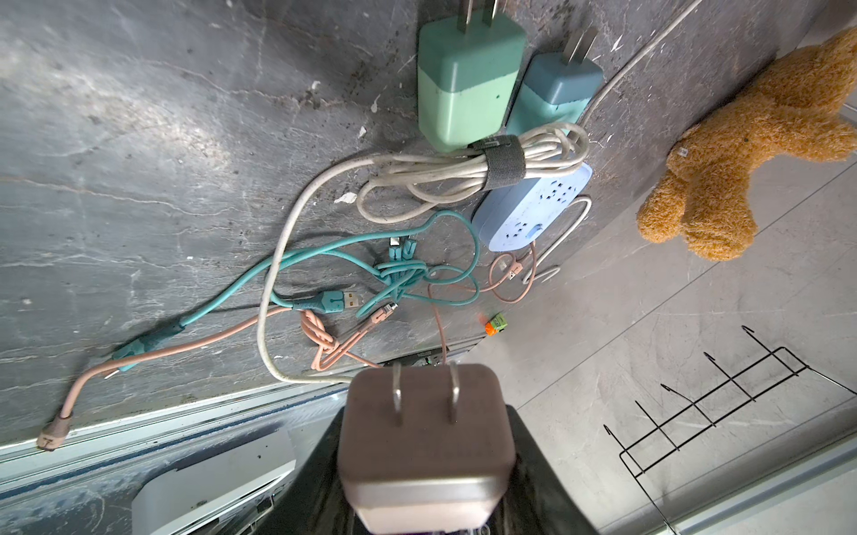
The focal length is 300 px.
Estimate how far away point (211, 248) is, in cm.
14.4
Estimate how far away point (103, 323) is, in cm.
14.2
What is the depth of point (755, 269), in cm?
55.7
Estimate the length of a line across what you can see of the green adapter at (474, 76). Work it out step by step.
Physical size ≈ 4.4 cm
Edges: (418, 76), (517, 76)
Apparent size = 517 − 418 = 99 px
